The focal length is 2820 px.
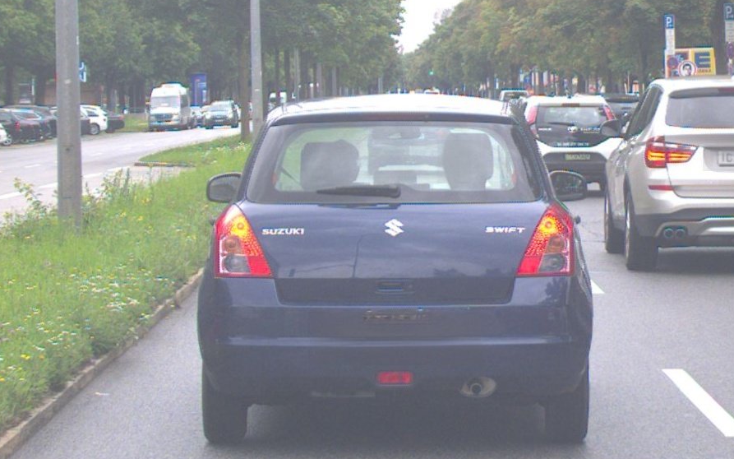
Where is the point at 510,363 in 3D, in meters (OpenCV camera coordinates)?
(0.56, 0.52, 11.08)

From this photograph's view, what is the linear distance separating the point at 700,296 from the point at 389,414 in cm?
978

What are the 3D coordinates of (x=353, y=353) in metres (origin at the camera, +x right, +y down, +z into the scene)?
(-0.05, 0.47, 10.87)

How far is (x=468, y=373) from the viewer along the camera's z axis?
11.1 metres

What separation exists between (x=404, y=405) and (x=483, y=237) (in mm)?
729

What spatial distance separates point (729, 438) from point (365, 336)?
2228 mm

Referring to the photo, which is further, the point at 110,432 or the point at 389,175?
the point at 110,432

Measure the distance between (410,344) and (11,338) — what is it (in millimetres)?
3791

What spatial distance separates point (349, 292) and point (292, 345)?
0.31m

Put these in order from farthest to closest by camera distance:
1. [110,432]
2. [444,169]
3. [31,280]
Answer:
[31,280], [110,432], [444,169]

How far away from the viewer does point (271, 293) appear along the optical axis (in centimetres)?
1103

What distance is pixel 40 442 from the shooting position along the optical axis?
469 inches

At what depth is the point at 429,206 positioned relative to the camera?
1122cm

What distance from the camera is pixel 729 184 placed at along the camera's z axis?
74.3 feet

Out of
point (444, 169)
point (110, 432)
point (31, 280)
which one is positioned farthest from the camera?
point (31, 280)

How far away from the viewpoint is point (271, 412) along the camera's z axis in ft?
36.7

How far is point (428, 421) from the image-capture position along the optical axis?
11.7m

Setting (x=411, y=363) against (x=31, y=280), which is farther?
(x=31, y=280)

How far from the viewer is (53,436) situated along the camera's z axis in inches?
480

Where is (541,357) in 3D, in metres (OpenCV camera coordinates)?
(0.69, 0.50, 11.15)

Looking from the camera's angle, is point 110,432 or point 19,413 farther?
point 110,432

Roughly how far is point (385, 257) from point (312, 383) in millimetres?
567

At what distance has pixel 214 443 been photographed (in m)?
11.4
